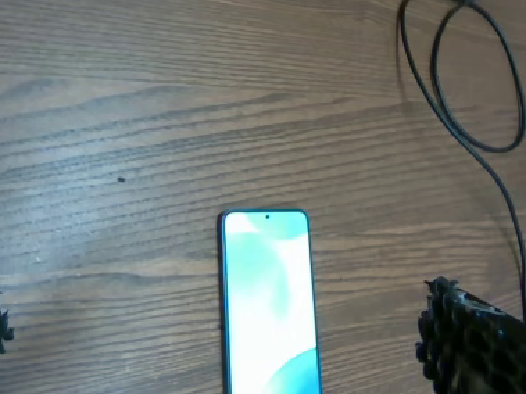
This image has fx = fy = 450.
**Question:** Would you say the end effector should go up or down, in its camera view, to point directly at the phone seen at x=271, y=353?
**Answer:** down

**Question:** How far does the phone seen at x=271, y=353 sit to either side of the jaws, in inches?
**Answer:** 1.4 inches to the right

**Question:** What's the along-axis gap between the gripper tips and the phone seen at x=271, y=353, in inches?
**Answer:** approximately 5.7 inches

